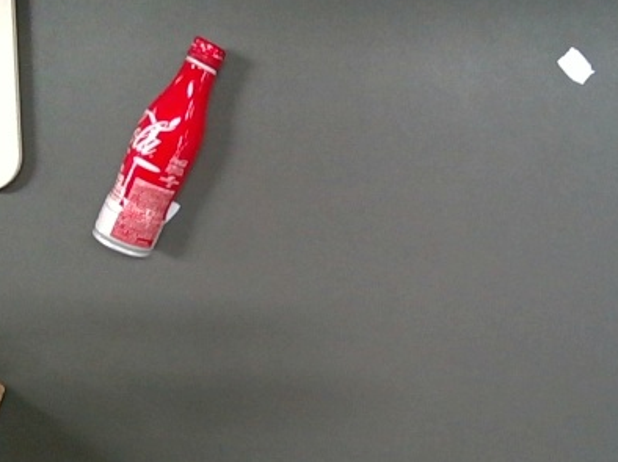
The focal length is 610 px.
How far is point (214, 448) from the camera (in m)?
0.587
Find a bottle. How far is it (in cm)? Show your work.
Pixel: (167, 138)
Opposite edges: (115, 250), (212, 43)
Size in pixels = sqrt((212 - 115)**2 + (250 - 43)**2) = 229 px
Actual size ~ 18.7 cm
Depth = focal length * actual size / size in pixels = 610 * 18.7 / 229 = 49.8 cm
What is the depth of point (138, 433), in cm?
58.8
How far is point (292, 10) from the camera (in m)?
0.507
